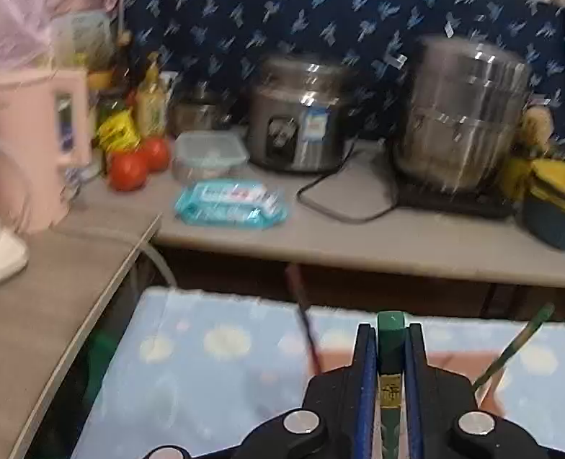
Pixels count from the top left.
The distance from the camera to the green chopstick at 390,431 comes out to 11.6 centimeters.
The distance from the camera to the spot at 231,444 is 42.1 centimeters.
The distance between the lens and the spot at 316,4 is 108.1 centimeters.
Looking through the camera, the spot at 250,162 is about 105.8 centimeters away.
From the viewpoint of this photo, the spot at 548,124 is 92.9 centimeters away.
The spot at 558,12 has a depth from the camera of 97.3 centimeters.
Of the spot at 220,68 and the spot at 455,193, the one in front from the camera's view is the spot at 455,193.
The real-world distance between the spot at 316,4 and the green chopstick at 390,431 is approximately 116.9 centimeters.
